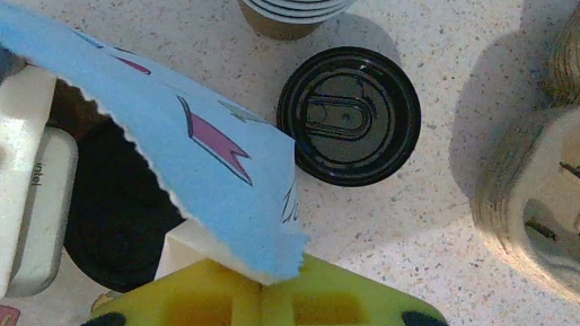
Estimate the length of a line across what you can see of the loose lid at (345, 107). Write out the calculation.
True size ≈ 9.0 cm
Endpoints: (317, 53), (383, 179)
Size in the image = √((383 - 317)² + (179 - 53)²) = 142 px
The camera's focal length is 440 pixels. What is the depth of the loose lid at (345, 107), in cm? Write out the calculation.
Depth = focal length × true size / size in the image = 440 × 9.0 / 142 = 27.9 cm
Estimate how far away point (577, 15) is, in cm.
28.9
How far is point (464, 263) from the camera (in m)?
0.312
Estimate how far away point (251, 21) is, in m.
0.313
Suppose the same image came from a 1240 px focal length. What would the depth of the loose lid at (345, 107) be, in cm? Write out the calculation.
Depth = focal length × true size / size in the image = 1240 × 9.0 / 142 = 78.6 cm
